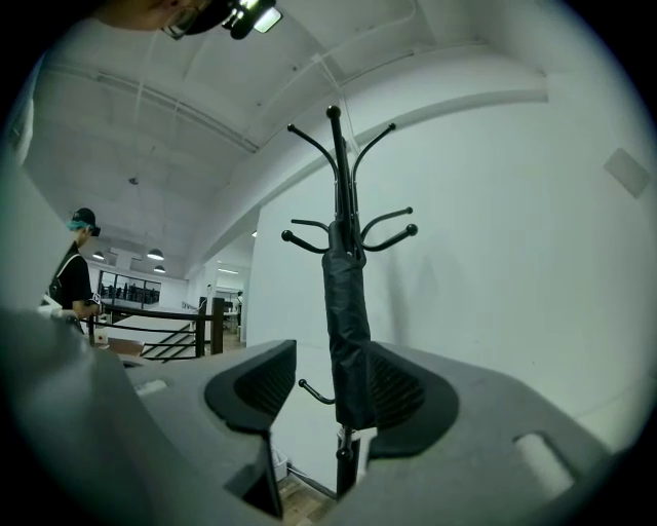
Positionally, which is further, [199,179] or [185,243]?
[185,243]

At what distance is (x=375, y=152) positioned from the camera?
0.752m

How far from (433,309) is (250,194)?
80.06 inches

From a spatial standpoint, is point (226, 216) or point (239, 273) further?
point (239, 273)

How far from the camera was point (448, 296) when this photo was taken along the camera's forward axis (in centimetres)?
43.5

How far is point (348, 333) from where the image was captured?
0.204m

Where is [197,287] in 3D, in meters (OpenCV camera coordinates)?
(-4.807, 0.911, 4.651)

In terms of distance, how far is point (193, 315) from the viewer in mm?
1687

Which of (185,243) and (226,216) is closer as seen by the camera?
(226,216)

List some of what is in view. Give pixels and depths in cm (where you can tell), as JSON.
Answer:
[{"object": "person", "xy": [74, 277]}, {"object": "umbrella", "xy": [347, 329], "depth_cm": 20.7}]

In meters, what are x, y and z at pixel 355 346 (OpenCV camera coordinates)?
(0.036, 0.114, 0.192)

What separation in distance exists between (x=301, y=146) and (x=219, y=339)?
2775 mm

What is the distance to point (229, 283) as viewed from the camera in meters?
5.148

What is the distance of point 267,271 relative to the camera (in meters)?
1.124

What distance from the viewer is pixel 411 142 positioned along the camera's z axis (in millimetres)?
627

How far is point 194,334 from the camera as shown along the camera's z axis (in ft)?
5.695

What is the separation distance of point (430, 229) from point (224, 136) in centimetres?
297.0

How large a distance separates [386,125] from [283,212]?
3.059ft
